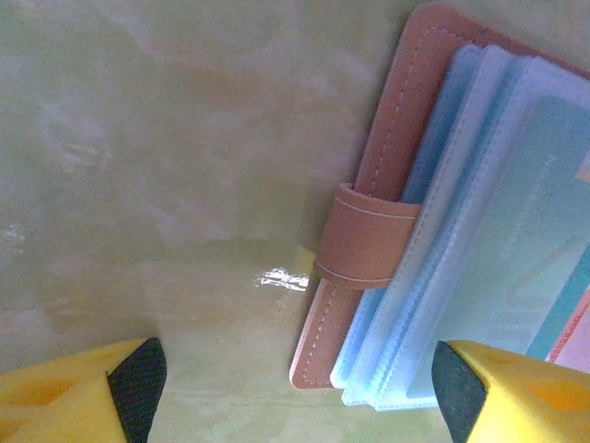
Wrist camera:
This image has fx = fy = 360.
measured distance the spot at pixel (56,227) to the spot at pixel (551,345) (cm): 14.3
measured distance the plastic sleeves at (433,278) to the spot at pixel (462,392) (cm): 2.7
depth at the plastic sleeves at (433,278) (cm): 8.6
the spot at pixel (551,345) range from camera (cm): 11.5
